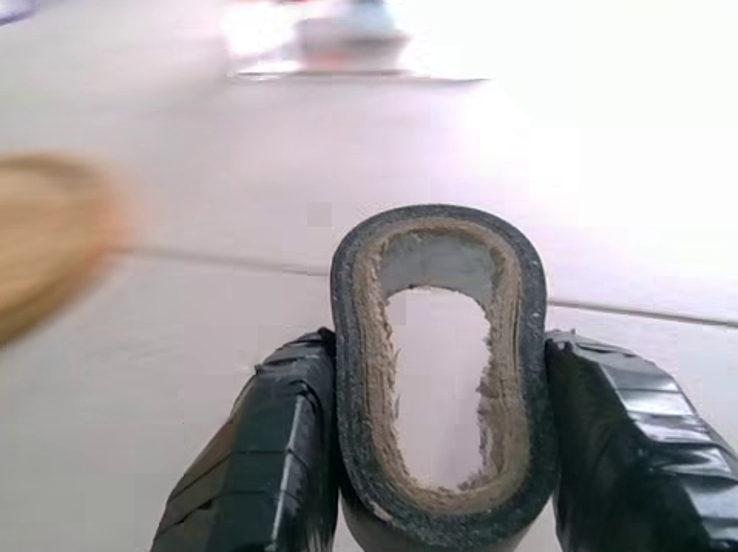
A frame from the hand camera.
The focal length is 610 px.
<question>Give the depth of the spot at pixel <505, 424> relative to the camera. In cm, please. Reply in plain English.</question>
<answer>The spot at pixel <505, 424> is at a depth of 7.8cm.</answer>
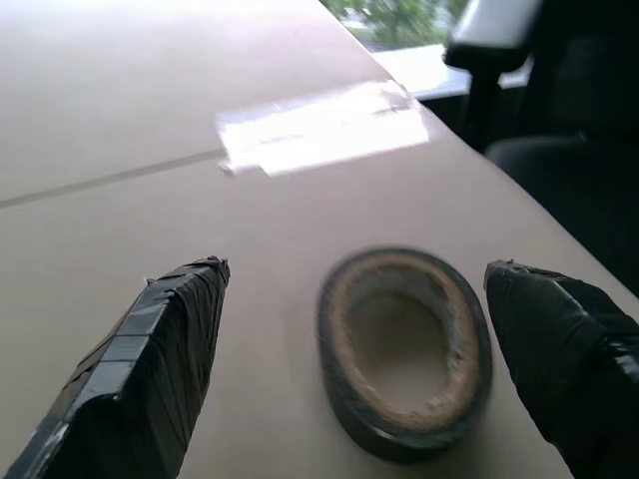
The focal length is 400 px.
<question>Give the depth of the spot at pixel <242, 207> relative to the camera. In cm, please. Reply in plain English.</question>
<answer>The spot at pixel <242, 207> is at a depth of 19.1cm.</answer>
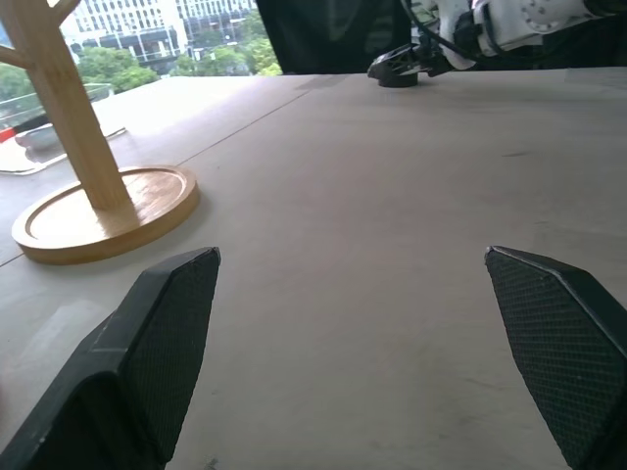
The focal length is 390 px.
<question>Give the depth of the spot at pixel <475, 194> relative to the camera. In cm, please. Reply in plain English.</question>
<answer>The spot at pixel <475, 194> is at a depth of 25.5cm.</answer>
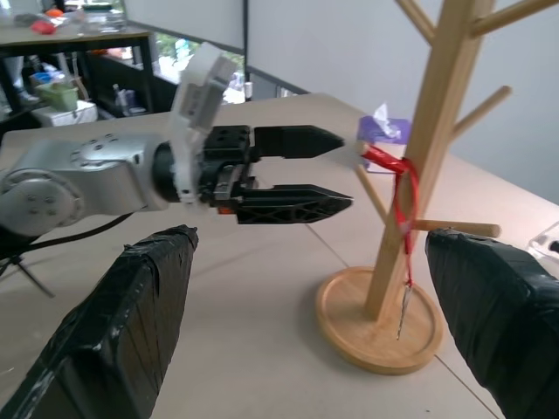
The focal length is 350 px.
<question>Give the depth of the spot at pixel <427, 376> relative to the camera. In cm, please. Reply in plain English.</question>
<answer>The spot at pixel <427, 376> is at a depth of 30.5cm.</answer>
